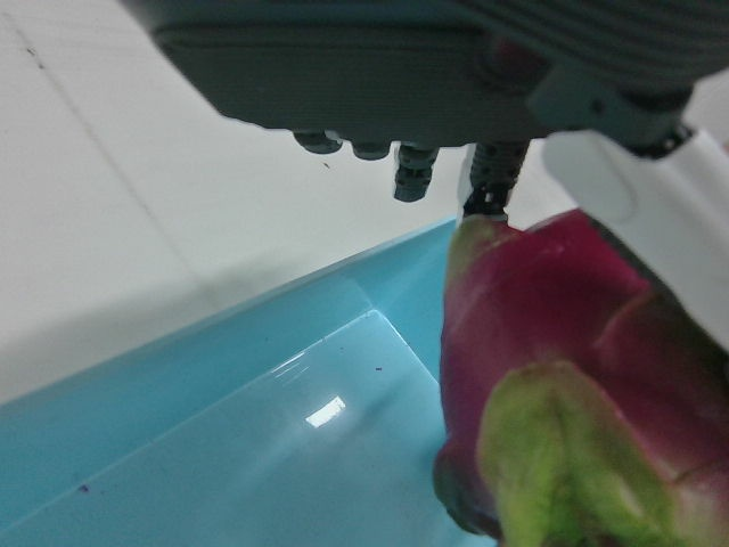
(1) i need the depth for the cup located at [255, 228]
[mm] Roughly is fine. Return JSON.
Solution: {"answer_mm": null}
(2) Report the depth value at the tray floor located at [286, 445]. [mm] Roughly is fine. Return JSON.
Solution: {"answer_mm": 291}
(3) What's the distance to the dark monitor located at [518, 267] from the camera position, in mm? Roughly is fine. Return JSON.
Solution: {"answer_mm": null}
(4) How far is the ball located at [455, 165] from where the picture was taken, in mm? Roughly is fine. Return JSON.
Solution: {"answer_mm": null}
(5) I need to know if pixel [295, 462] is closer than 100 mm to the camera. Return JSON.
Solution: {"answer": false}
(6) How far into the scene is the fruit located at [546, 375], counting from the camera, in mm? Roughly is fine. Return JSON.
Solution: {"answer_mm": 103}
